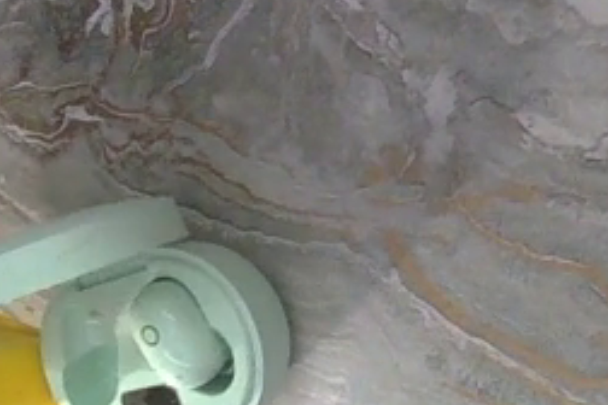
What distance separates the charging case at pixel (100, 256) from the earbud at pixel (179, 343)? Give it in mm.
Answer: It's about 29 mm.
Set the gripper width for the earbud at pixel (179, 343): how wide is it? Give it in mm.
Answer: The earbud at pixel (179, 343): about 14 mm.
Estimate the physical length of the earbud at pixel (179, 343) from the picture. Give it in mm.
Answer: Best guess, 22 mm.
